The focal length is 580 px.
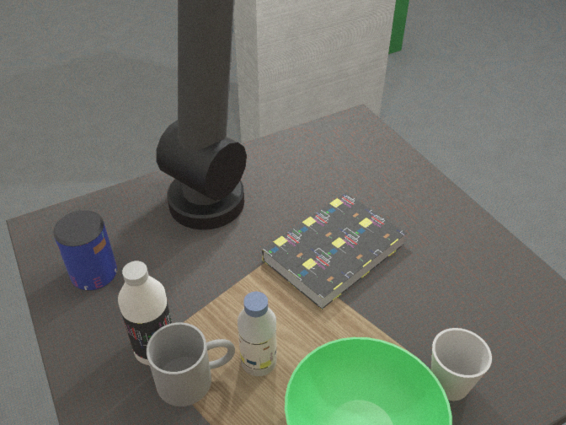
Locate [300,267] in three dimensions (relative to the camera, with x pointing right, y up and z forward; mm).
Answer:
(26, -85, 900)

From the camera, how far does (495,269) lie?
936 mm

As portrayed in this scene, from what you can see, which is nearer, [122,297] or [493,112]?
[122,297]

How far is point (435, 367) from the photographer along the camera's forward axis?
746mm

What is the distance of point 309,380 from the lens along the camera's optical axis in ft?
2.477

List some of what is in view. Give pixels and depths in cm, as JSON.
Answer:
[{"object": "book", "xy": [333, 249], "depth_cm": 92.8}, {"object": "cup", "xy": [459, 359], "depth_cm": 79.1}, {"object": "bottle", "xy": [142, 307], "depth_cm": 72.2}, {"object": "mug", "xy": [179, 356], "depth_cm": 80.9}]

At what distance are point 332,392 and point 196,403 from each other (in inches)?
7.03

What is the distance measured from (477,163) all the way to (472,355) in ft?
5.363

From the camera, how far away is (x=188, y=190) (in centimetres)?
97.3

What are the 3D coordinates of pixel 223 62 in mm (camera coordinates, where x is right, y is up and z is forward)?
(-86, 216, 843)

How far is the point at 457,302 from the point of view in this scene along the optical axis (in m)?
0.889

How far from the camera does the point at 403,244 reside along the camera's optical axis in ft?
3.188

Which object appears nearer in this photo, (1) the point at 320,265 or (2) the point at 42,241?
(1) the point at 320,265

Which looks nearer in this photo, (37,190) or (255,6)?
(255,6)

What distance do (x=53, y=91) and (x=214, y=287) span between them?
2113 millimetres

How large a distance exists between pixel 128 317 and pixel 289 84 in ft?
4.676

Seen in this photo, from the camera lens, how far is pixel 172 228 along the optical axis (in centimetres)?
99.7

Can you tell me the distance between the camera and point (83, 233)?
2.741ft
